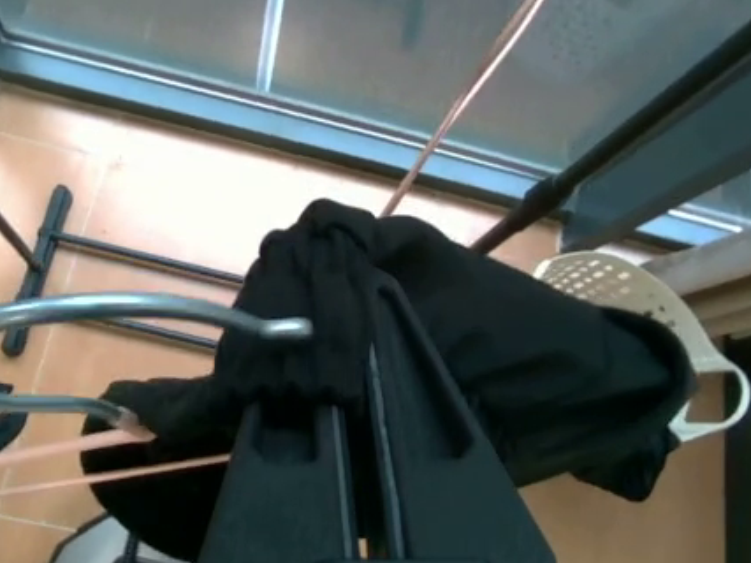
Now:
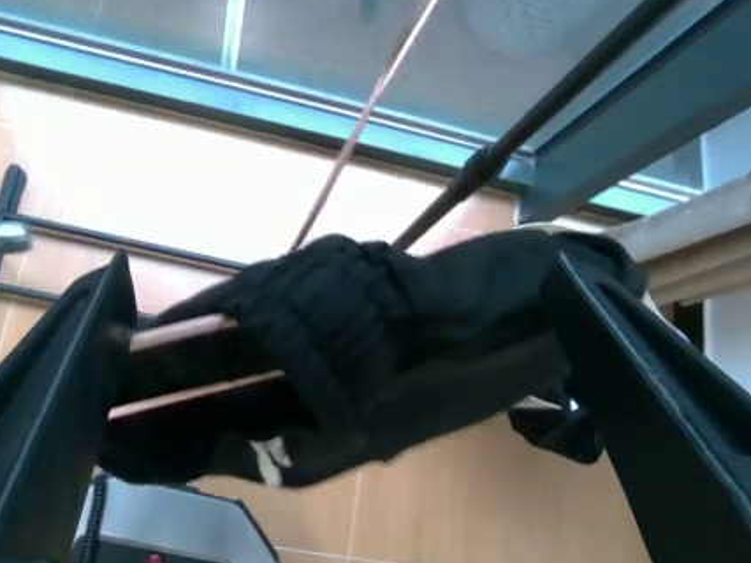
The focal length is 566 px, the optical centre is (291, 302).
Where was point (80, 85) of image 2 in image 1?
[126, 108]
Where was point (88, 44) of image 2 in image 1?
[136, 69]
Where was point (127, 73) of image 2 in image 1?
[170, 96]
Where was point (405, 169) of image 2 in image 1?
[445, 195]
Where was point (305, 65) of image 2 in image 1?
[348, 91]
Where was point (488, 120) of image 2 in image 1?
[531, 147]
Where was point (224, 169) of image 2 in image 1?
[265, 192]
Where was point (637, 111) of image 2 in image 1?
[688, 140]
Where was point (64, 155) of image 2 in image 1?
[109, 176]
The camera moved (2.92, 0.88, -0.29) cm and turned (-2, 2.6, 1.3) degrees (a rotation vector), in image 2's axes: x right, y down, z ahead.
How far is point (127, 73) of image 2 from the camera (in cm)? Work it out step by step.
In image 1: (170, 96)
Lens distortion: small
Without the rotation = (170, 96) rotated by (2, -2.6, -1.3) degrees = (136, 74)
Shift in x = 136 - 127 = 9 px, too small to triangulate
Depth by eye ≈ 129.9 cm
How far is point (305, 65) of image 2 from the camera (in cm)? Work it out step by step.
In image 1: (348, 91)
Lens distortion: small
Without the rotation = (348, 91) rotated by (2, -2.6, -1.3) degrees = (318, 68)
Shift in x = 318 - 305 = 13 px
Pixels from centre = 318 - 291 = 27 px
Depth = (focal length × move right - pixels from centre × move ahead) / shift = (566 × 2.92 - 27 × (-0.29)) / 13 = (1652.72 - (-7.83)) / 13 = 1660.55 / 13 = 127.7 cm
